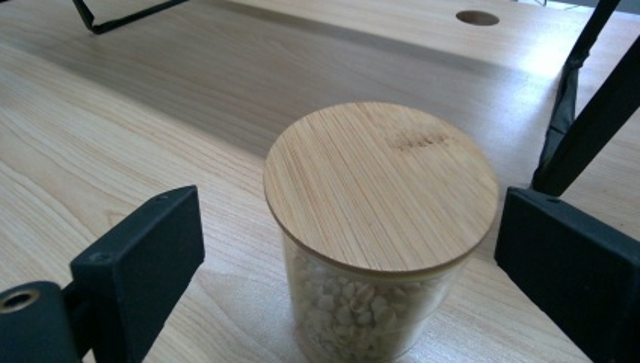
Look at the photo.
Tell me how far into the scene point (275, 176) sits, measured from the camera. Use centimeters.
Its depth is about 9.6 centimeters.
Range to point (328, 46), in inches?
13.3 inches from the camera.
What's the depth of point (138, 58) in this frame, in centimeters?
Estimated at 32.3 centimeters.
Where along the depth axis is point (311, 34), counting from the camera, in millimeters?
Point (311, 34) sits about 360 millimeters away.
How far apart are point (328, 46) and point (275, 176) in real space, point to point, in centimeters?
About 28.0 centimeters.
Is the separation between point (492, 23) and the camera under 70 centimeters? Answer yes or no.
Yes
